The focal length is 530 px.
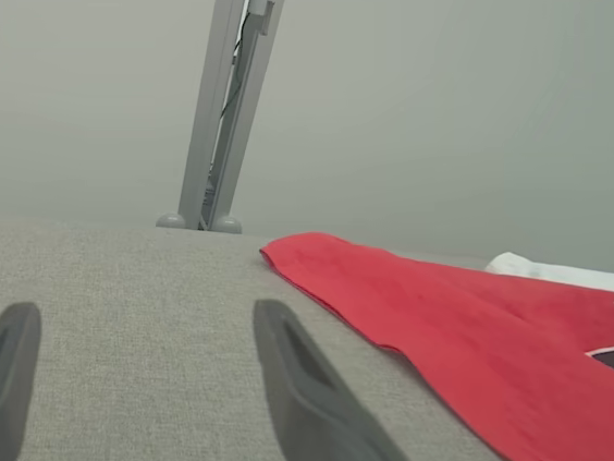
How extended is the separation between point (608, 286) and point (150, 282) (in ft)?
1.098

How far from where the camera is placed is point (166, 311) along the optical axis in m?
0.285

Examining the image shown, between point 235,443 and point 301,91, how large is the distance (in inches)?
19.95

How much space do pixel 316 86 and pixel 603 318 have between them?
0.407 meters

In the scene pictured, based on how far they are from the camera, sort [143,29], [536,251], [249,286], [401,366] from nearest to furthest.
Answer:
[401,366] < [249,286] < [143,29] < [536,251]

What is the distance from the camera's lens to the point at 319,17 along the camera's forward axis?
0.625 meters

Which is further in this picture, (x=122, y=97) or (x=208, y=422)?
(x=122, y=97)

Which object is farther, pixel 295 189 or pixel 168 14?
pixel 295 189

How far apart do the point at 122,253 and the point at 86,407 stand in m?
0.145

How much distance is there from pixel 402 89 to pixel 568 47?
187 mm

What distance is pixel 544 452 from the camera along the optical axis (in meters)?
0.262

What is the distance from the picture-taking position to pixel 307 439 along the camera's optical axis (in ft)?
0.257

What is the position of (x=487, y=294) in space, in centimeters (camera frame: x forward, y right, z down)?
(36.5, 10.6, 4.0)

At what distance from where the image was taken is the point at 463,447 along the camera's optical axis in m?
0.258

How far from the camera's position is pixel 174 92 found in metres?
0.606

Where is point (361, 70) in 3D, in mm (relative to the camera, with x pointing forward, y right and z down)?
(666, 57, -181)

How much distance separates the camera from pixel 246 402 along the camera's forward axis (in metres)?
0.240

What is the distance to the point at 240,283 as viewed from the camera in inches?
13.28

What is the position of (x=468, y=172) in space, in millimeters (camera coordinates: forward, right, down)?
(767, 197, -71)

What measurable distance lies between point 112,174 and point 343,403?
607 mm

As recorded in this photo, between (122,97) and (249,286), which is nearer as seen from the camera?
(249,286)

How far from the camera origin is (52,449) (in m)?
0.184

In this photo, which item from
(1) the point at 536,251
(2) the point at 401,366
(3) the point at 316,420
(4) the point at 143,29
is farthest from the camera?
(1) the point at 536,251
